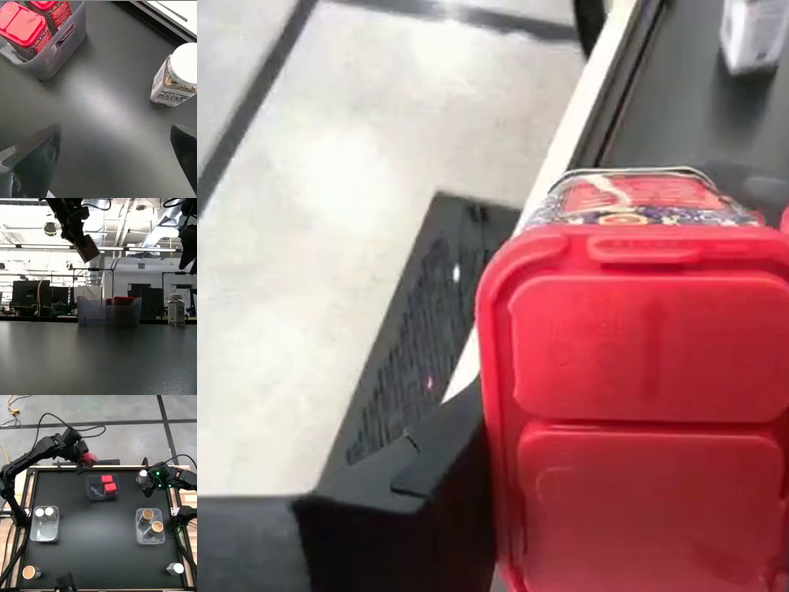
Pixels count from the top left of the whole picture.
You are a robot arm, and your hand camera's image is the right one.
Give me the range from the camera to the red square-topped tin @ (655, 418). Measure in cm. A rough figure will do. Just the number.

7

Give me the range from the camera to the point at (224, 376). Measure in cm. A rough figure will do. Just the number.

150

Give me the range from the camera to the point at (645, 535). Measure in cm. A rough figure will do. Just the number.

8

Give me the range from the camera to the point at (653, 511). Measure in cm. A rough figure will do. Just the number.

7

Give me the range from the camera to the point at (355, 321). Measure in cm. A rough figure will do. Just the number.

144

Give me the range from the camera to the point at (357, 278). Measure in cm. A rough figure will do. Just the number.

148

